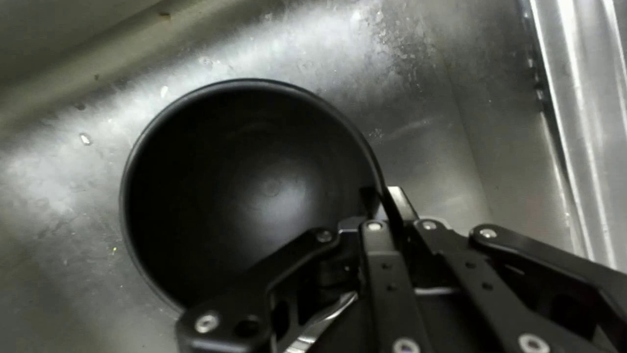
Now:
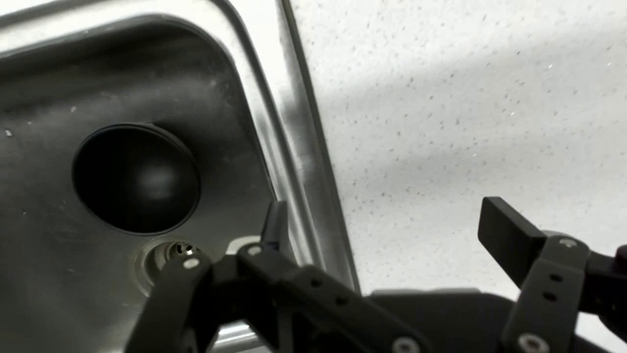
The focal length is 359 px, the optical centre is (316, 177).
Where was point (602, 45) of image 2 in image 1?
out of view
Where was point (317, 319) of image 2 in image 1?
on the gripper
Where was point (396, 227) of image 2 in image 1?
out of view
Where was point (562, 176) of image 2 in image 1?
out of view
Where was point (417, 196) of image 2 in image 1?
out of view
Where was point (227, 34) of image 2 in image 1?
out of view
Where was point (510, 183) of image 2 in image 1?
out of view
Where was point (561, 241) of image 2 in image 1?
on the gripper
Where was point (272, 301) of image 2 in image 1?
on the gripper
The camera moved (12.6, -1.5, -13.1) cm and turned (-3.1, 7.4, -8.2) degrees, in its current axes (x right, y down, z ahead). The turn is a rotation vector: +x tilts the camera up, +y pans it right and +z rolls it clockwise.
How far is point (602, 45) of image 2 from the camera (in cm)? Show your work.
Match in image 1: out of view, so can't triangulate
Depth by eye ≈ 28.0 cm
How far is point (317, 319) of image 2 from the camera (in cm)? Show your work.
Match in image 1: it moves with the camera, so can't triangulate
Depth by eye ≈ 8.3 cm
